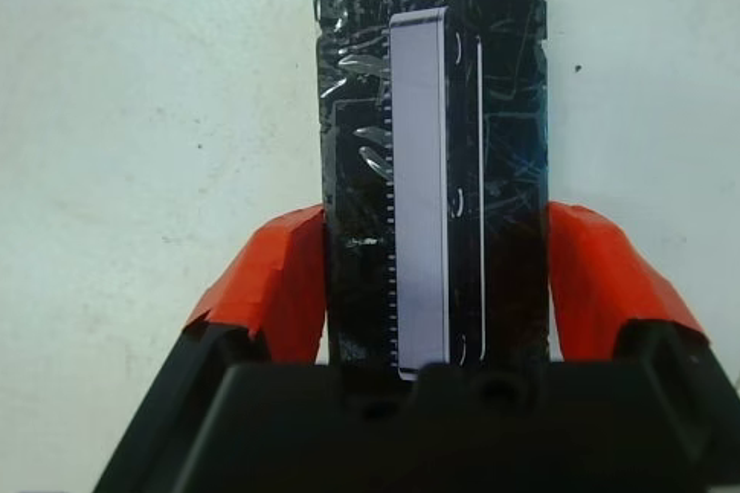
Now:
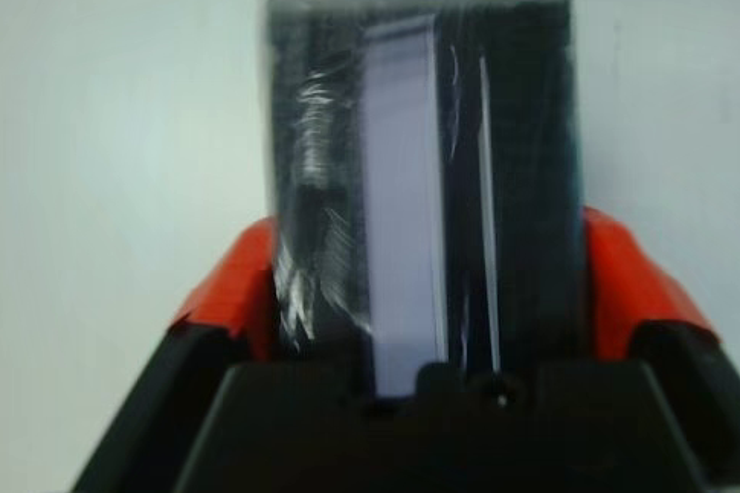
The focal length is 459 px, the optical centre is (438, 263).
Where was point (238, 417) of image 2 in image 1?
on the gripper
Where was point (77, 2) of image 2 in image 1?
out of view
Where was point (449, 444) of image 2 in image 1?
on the gripper
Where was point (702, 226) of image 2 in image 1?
out of view
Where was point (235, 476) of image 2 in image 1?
on the gripper
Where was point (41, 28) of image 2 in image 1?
out of view
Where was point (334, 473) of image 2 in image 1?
on the gripper
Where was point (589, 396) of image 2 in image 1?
on the gripper
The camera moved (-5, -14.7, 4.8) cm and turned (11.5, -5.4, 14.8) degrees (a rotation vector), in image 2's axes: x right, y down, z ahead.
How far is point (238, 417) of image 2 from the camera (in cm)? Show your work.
In image 1: it moves with the camera, so can't triangulate
Depth by eye ≈ 5.4 cm
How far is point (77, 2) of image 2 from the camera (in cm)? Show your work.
In image 1: out of view, so can't triangulate
Depth by eye ≈ 13.0 cm
